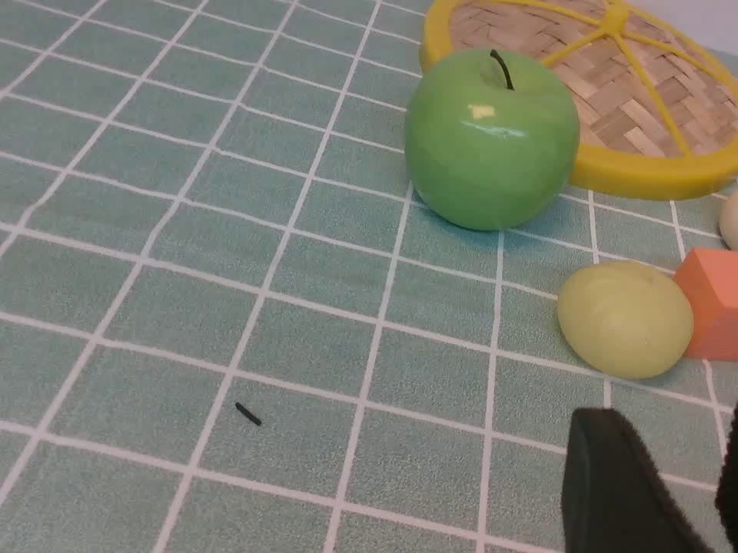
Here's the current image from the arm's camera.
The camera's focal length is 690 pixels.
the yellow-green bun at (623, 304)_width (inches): 2.1
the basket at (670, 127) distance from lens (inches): 16.0
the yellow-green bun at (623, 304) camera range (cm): 27.9
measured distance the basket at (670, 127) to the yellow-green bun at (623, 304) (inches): 6.9
